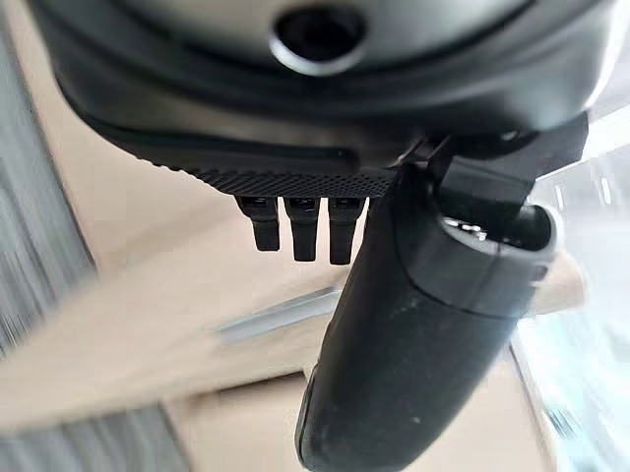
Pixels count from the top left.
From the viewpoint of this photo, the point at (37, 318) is 61.6 centimeters away.
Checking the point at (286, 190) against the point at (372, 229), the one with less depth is the point at (372, 229).
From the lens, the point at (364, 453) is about 7.6 centimeters away.
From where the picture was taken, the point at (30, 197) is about 63.5 centimeters away.
